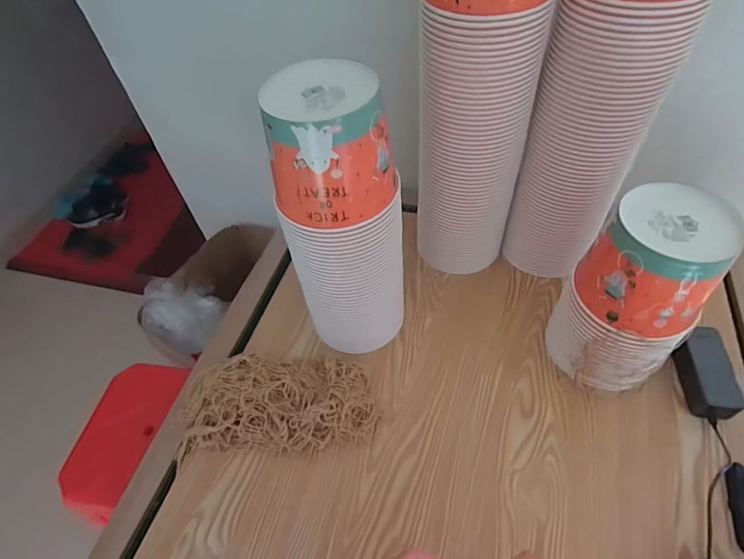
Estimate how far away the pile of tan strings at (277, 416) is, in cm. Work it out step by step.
Opposite edges: (183, 412), (372, 395)
Actual span: about 29.5 cm
Apparent span = sqrt((372 - 183)^2 + (412 - 395)^2) = 190 px
Focal length: about 430 px
Depth = focal length * actual span / apparent span = 430 * 29.5 / 190 = 66.8 cm
